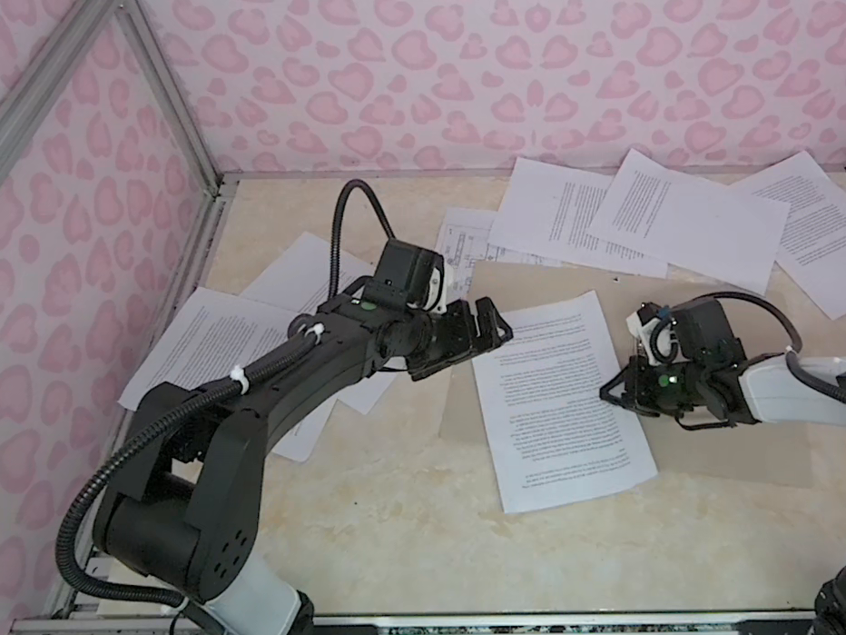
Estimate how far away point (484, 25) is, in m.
1.049
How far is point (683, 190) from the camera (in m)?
1.209
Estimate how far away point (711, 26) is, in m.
1.048
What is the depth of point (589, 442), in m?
0.910
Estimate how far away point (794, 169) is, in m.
1.229
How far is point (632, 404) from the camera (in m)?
0.847
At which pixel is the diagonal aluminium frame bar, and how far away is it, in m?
(62, 40), 0.842 m
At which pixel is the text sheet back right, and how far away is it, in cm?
(833, 243), 112.5 cm
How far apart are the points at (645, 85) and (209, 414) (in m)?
0.868
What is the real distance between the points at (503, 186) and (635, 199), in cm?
23.5
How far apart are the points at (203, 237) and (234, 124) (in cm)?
20.5
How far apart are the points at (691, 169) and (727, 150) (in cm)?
7.2
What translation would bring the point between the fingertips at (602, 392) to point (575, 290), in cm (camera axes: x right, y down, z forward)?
-2.7, -13.5, 10.7
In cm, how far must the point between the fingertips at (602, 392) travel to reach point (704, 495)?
18.4
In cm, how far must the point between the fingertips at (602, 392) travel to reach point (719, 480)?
18.5
